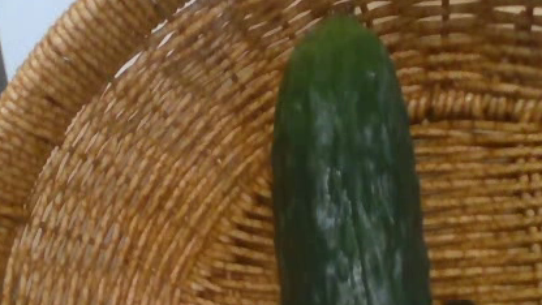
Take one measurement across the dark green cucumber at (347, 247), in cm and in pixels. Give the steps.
True size: about 3.5 cm
Opposite edges: (278, 258), (422, 237)
Size in the image = sqrt((422 - 278)^2 + (258 - 237)^2) = 146 px
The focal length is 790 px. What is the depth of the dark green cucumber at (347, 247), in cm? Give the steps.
Depth = focal length * true size / size in the image = 790 * 3.5 / 146 = 18.9 cm
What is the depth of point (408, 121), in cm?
19.8
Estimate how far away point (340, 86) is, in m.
0.19
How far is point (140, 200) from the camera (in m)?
0.23
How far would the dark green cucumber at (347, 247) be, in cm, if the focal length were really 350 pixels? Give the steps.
Depth = focal length * true size / size in the image = 350 * 3.5 / 146 = 8.4 cm
